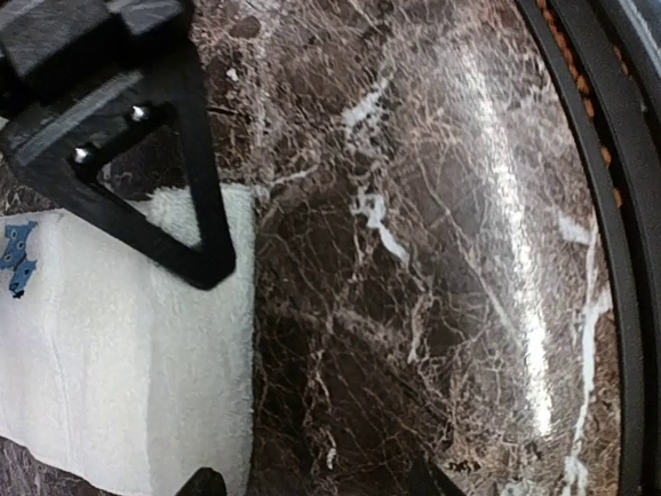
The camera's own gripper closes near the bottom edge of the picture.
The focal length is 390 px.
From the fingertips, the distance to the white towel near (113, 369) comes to 10.3 cm.
